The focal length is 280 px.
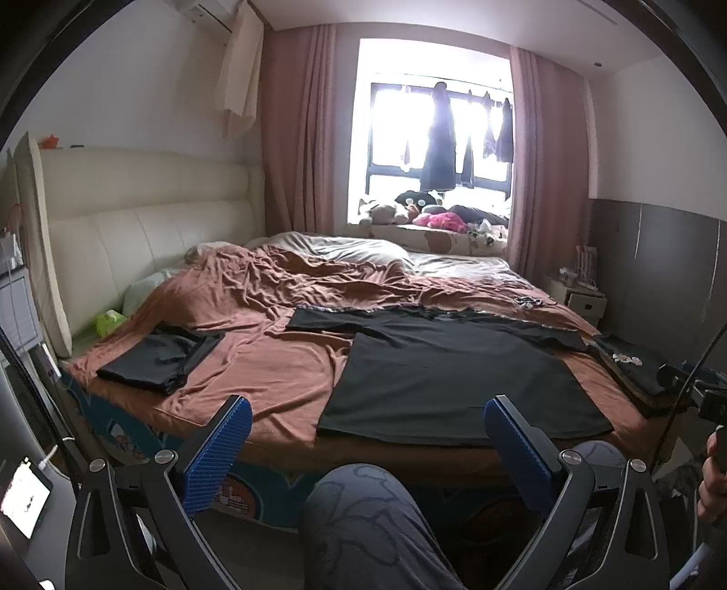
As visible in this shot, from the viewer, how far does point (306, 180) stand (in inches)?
66.38

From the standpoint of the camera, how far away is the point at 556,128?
4.349 ft

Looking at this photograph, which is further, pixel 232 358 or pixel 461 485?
pixel 232 358

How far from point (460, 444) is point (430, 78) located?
276.9cm

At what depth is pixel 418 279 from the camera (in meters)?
1.274

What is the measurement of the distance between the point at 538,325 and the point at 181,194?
164.5cm

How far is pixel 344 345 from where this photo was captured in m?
0.675

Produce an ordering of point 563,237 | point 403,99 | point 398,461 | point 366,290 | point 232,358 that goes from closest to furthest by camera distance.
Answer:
point 398,461 → point 232,358 → point 366,290 → point 563,237 → point 403,99

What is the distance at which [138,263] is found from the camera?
77.1cm

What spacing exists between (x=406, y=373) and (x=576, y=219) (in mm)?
2008

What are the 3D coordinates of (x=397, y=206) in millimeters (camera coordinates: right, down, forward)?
(247, -816, 2001)

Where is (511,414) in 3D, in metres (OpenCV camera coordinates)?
(0.058, 0.040, 0.094)

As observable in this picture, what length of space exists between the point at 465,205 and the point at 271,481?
7.377 feet

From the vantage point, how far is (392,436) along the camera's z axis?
1.285 ft

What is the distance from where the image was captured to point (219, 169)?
1317 millimetres

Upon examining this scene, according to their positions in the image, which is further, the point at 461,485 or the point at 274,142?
the point at 274,142

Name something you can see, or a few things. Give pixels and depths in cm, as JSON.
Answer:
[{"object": "smaller folded black garment", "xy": [159, 359], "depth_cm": 52.1}]

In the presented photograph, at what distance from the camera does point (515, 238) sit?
5.785 ft
